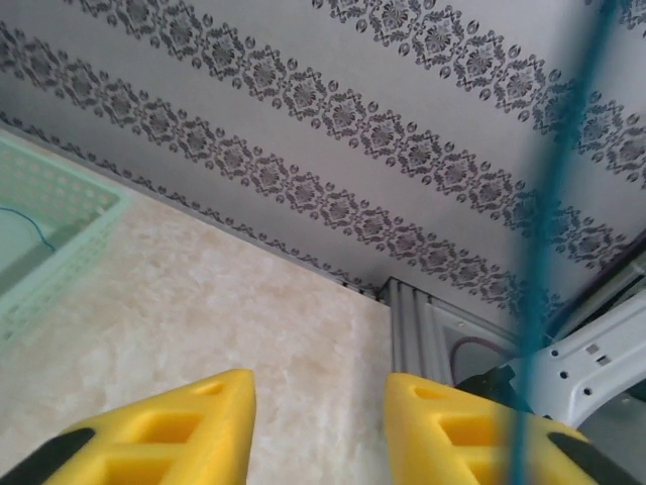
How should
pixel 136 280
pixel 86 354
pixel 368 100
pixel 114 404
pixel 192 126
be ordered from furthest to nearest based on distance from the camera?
pixel 192 126
pixel 368 100
pixel 136 280
pixel 86 354
pixel 114 404

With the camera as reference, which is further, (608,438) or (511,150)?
(608,438)

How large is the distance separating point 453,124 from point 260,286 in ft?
1.092

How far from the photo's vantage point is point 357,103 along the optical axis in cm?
52.8

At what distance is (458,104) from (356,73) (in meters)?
0.138

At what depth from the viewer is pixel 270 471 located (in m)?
0.346

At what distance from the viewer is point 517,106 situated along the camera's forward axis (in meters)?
0.505

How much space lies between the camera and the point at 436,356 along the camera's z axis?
565mm

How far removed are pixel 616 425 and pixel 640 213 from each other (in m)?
0.341

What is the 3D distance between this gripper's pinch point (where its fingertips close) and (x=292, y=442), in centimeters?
32.1

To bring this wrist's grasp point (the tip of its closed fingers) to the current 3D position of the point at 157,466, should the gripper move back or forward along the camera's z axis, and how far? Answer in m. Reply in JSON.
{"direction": "back", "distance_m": 0.035}

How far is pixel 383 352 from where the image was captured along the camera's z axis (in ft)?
1.720

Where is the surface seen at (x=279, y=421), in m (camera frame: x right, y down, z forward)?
(-0.036, 0.171, 0.385)

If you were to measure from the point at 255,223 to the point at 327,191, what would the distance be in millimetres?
133

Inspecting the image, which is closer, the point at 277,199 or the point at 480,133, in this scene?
the point at 480,133

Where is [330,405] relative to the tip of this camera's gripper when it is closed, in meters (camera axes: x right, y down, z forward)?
(0.015, 0.137, 0.332)

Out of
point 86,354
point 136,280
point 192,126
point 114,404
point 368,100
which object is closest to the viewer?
point 114,404

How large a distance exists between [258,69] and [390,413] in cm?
51.9

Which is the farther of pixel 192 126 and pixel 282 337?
pixel 192 126

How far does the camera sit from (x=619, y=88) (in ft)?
1.573

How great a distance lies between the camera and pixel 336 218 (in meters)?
0.625

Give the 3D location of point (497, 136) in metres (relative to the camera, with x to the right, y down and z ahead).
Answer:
(0.242, -0.146, 0.528)

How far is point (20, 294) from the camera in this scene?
0.281 meters

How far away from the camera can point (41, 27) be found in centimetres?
53.1

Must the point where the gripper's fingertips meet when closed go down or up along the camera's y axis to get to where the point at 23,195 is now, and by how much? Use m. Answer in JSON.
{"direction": "up", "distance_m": 0.088}

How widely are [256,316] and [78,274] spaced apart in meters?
0.195

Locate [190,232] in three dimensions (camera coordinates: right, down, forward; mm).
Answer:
(-171, -17, 538)
